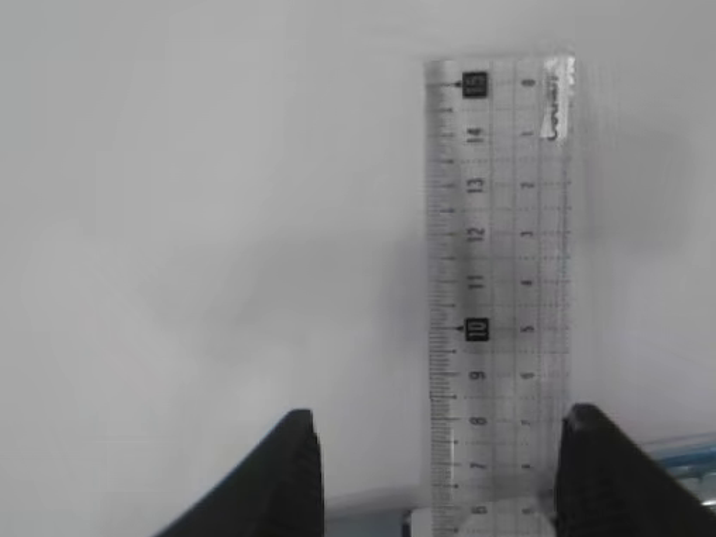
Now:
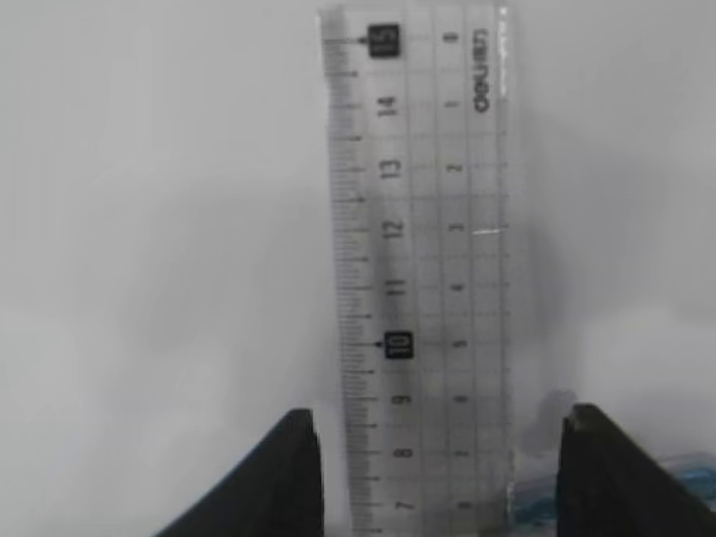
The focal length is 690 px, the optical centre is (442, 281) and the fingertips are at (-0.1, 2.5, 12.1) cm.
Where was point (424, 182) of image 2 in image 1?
[503, 197]
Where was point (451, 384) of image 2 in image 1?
[519, 363]
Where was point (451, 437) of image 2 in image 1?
[518, 408]
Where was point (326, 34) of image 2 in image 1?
[429, 80]
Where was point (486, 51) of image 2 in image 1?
[557, 93]
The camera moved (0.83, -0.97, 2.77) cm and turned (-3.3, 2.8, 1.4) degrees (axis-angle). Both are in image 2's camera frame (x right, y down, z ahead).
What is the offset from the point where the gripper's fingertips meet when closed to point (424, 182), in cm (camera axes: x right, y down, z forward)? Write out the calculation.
In image 1: (503, 197)
Lens distortion: small
Corrected for the turn = (503, 197) rotated by (3.3, -2.8, -1.4) degrees = (467, 156)
Parallax in x = 467 − 424 = 43 px
Pixels from centre = 467 − 442 = 25 px
Depth = (focal length × move right − pixels from centre × move ahead) / parallax = (690 × 0.83 − 25 × 2.77) / 43 = (572.7 − 69.25) / 43 = 503.45 / 43 = 11.7 cm
Right of the camera = (x − centre x) × depth / focal length = (424 − 442) × 11.7 / 690 = -0.3 cm
Down from the camera = (y − centre y) × depth / focal length = (182 − 281) × 11.7 / 690 = -1.7 cm
From the fingertips = (right, down, depth) − fingertips = (-0.3, -1.7, 11.7) − (-0.1, 2.5, 12.1) = (-0.2, -4.2, -0.4) cm
Would the fingertips close on that exact spot? no
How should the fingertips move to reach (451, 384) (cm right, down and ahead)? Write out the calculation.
In image 1: (519, 363)
Lens distortion: small
Corrected for the turn = (519, 363) rotated by (3.3, -2.8, -1.4) degrees = (486, 321)
Parallax in y = 321 − 384 = -63 px
Pixels from centre = 321 − 281 = 40 px
Depth = (focal length × move down − pixels from centre × move ahead) / parallax = (690 × (-0.97) − 40 × 2.77) / (-63) = (-669.3 − 110.8) / (-63) = -780.1 / (-63) = 12.4 cm
Right of the camera = (x − centre x) × depth / focal length = (451 − 442) × 12.4 / 690 = 0.2 cm
Down from the camera = (y − centre y) × depth / focal length = (384 − 281) × 12.4 / 690 = 1.9 cm
From the fingertips = (right, down, depth) − fingertips = (0.2, 1.9, 12.4) − (-0.1, 2.5, 12.1) = (0.3, -0.6, 0.3) cm
Would the fingertips close on that exact spot? maybe
